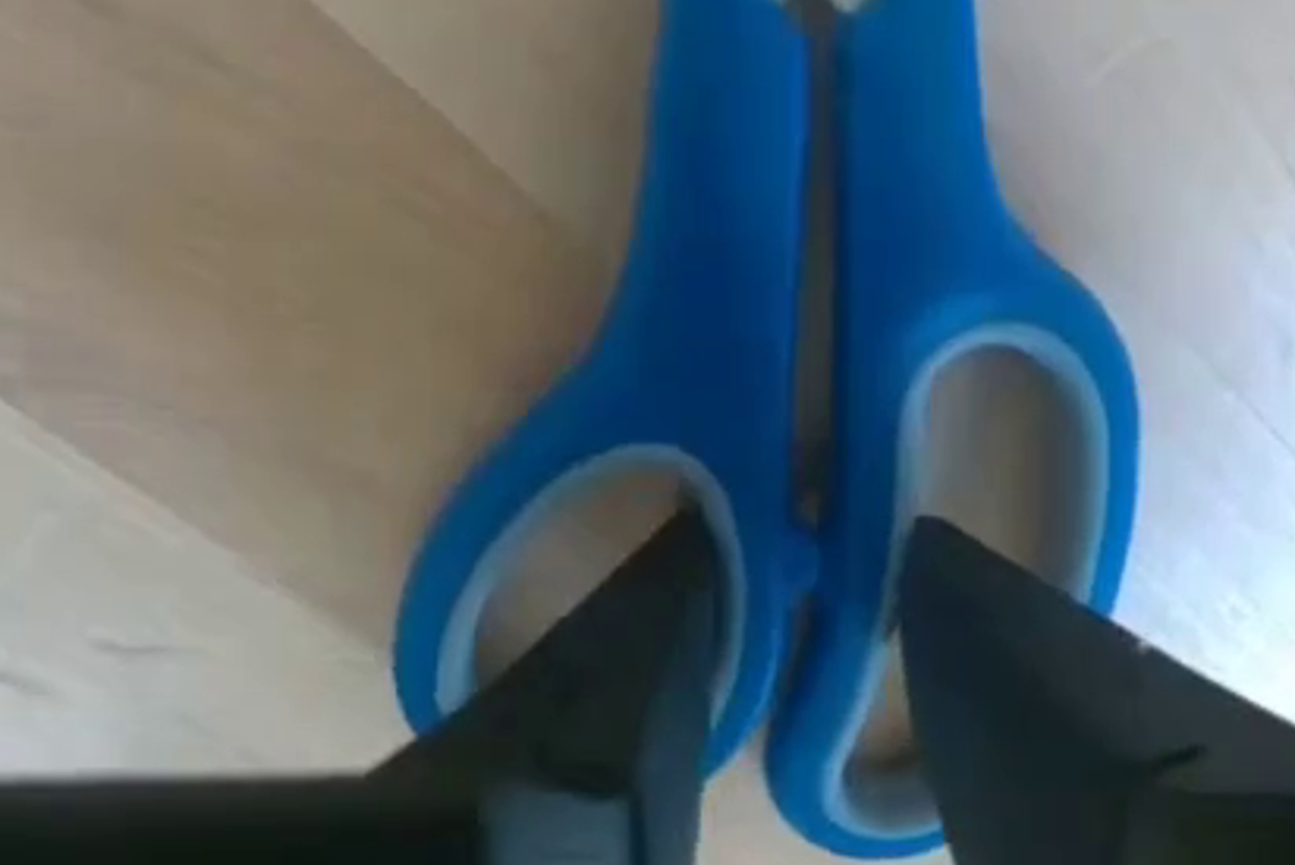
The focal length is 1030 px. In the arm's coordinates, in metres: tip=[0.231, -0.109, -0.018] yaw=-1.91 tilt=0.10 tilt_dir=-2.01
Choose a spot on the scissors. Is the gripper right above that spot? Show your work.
Scissors: at (671, 401)
Going straight down, the gripper lands at: (824, 577)
Gap right in the picture: about -0.015 m
Gap up in the picture: about 0.022 m
Picture right, in the arm's axes = (cos(yaw), sin(yaw)) = (cos(-1.91), sin(-1.91)) = (-0.333, -0.943)
Picture up, in the arm's axes = (-sin(yaw), cos(yaw)) = (0.943, -0.333)
Move = gap right * picture right + gap up * picture up = -0.015 * (-0.333, -0.943) + 0.022 * (0.943, -0.333) = (0.026, 0.007) m
Goal = tip + move = (0.231, -0.109) + (0.026, 0.007) = (0.257, -0.102) m
Length of the move = sqrt(0.026^2 + 0.007^2) = 0.027 m
Lined up (within 0.02 m)? 0.027 >= 0.02, so no
